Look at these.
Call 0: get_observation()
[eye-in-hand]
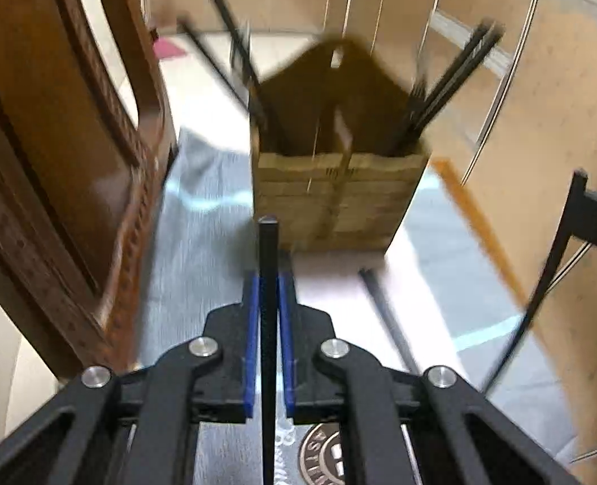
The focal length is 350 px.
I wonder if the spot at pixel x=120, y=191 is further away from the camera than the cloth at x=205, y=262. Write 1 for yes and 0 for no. 0
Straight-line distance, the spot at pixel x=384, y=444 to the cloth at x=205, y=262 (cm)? roughly 31.2 centimetres
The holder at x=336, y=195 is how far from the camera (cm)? roughly 30.7 centimetres
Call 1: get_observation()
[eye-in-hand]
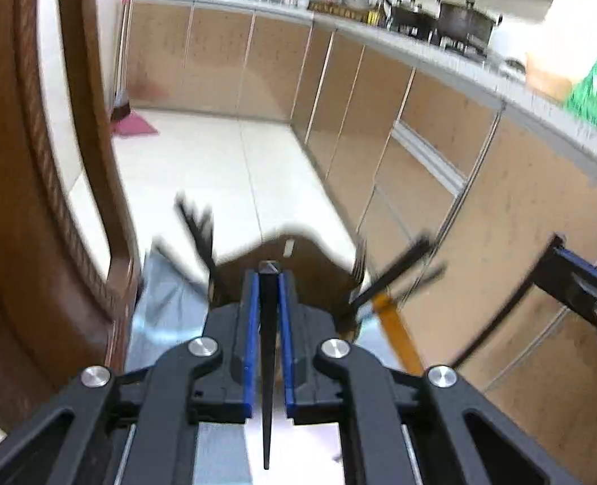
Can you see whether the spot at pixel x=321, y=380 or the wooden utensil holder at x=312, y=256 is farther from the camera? the wooden utensil holder at x=312, y=256
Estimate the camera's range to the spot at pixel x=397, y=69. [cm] roughly 106.2 centimetres
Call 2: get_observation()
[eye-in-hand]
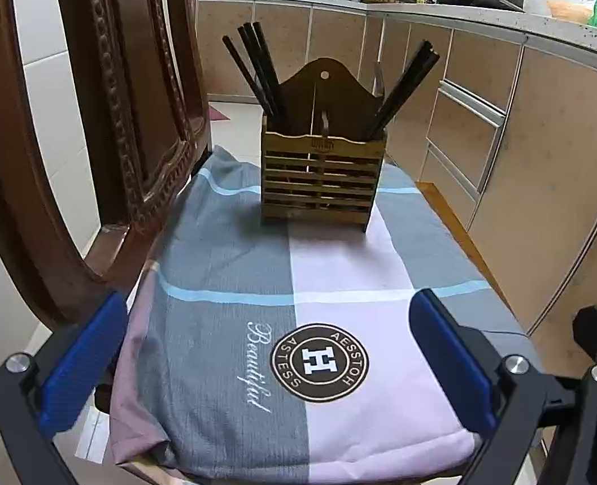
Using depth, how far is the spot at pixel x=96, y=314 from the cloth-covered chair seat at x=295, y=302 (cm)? roughly 26.3 centimetres
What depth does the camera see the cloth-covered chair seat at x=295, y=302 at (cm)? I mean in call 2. roughly 34.4 centimetres
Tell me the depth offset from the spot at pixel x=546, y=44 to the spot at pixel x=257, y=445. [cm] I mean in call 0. roughly -26.0 centimetres
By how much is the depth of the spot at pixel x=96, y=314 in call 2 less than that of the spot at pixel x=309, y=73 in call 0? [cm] 18.0 centimetres
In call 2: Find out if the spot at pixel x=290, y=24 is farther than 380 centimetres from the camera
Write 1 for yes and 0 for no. 0
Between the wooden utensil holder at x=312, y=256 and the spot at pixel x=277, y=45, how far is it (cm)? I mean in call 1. roughly 198.3 centimetres
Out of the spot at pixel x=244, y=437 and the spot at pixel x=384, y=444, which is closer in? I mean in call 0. the spot at pixel x=384, y=444
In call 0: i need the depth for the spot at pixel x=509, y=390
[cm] roughly 27.2 centimetres
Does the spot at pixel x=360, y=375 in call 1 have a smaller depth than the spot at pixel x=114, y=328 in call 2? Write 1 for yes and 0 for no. 1
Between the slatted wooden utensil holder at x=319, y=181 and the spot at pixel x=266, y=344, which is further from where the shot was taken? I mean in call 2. the slatted wooden utensil holder at x=319, y=181
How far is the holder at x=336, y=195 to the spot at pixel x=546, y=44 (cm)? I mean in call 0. roughly 64.4 centimetres
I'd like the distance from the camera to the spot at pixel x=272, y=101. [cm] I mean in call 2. roughly 37.5 centimetres
